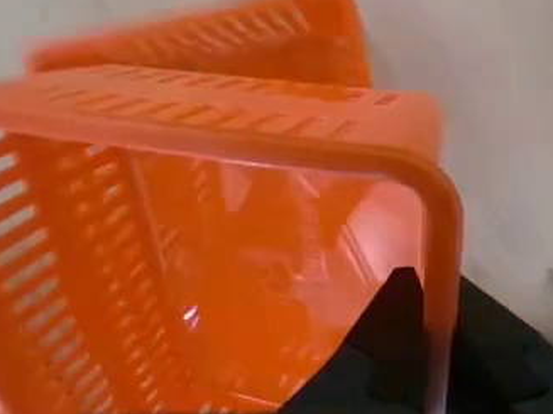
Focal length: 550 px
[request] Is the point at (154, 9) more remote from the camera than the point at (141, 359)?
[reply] Yes
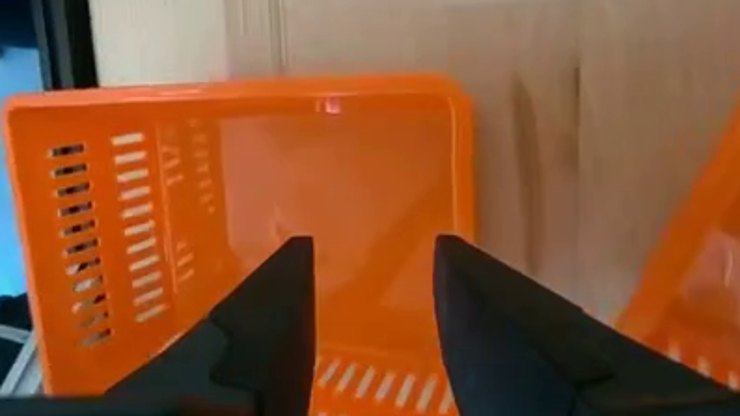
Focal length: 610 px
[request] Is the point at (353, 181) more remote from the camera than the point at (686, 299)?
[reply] Yes
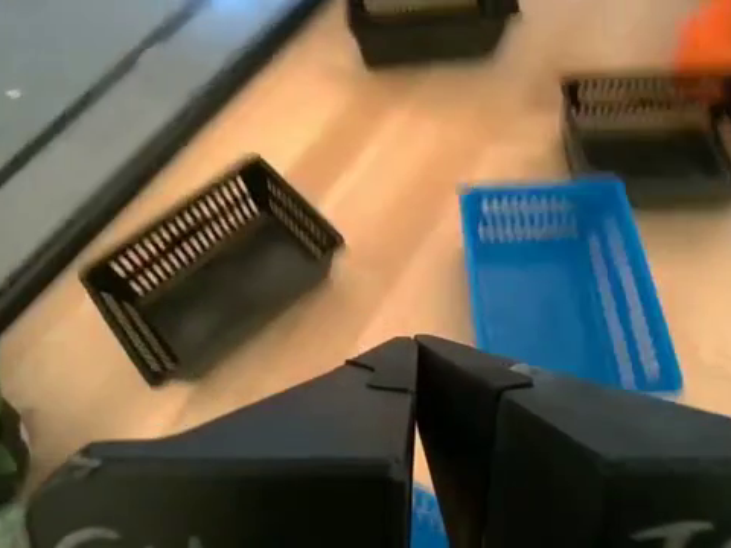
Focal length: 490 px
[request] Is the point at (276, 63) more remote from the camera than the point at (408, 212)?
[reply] Yes
